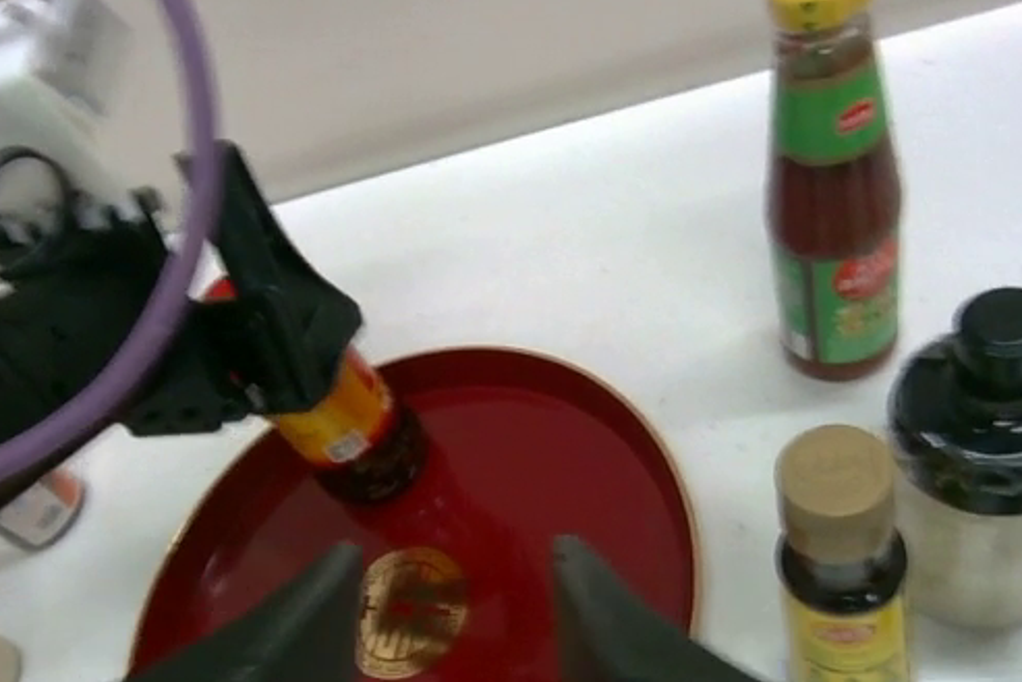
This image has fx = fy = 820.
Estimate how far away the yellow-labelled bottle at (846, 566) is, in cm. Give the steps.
Actual span ≈ 3.4 cm
Endpoints: (780, 569), (906, 564)
Span in pixels = √((906 - 780)² + (569 - 564)²) = 126 px
Distance = focal length × actual span / span in pixels = 820 × 3.4 / 126 = 22.1 cm
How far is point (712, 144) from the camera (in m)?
0.521
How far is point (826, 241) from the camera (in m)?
0.320
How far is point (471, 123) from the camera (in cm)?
65.0
